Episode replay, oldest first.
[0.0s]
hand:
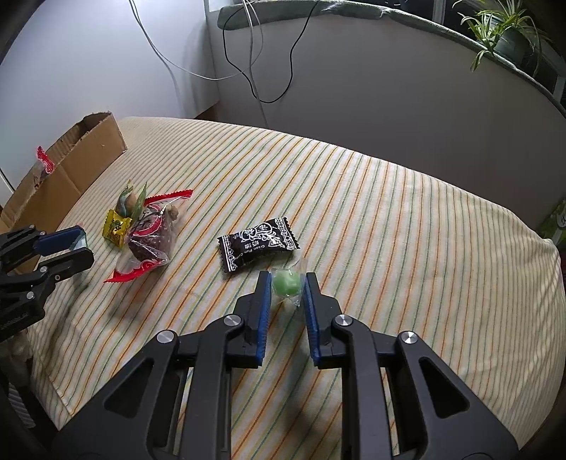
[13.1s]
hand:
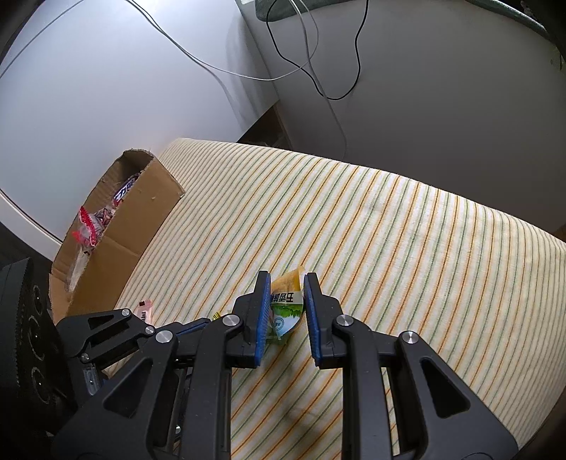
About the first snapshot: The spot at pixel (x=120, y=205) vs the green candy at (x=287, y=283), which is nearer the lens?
The green candy at (x=287, y=283).
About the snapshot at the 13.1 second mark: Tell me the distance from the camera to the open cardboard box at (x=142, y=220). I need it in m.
0.204 metres.
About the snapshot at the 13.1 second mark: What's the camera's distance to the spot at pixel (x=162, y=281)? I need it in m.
0.188 metres.
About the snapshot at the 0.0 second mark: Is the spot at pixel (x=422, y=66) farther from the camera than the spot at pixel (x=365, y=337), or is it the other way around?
The spot at pixel (x=422, y=66).
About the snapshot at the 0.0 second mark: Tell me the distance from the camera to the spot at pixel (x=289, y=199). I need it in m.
0.172 metres.
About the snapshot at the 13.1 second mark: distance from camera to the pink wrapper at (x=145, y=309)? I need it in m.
0.174 metres.
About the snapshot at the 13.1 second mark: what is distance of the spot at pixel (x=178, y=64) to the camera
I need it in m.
0.306 metres.
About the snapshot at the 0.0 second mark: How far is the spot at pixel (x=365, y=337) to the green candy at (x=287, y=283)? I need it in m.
0.061 metres.
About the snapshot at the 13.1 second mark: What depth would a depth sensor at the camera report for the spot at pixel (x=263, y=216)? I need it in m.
0.188 metres.
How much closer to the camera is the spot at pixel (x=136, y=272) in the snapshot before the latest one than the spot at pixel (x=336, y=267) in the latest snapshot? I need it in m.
0.031 metres.
